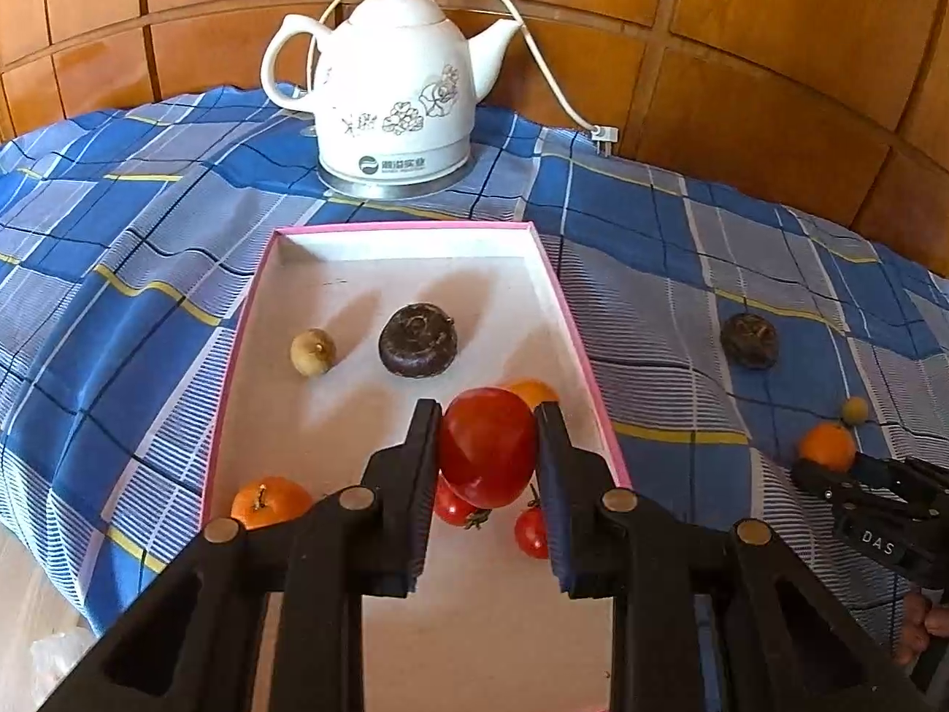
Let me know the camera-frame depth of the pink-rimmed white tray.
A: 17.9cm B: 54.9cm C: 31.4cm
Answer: C
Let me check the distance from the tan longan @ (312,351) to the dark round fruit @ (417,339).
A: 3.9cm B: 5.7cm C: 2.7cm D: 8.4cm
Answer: B
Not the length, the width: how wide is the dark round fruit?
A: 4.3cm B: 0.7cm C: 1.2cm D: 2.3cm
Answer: A
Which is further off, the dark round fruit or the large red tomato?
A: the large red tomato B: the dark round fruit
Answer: B
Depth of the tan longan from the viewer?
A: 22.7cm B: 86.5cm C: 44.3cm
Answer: A
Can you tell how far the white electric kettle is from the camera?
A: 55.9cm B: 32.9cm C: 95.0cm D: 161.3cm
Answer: B
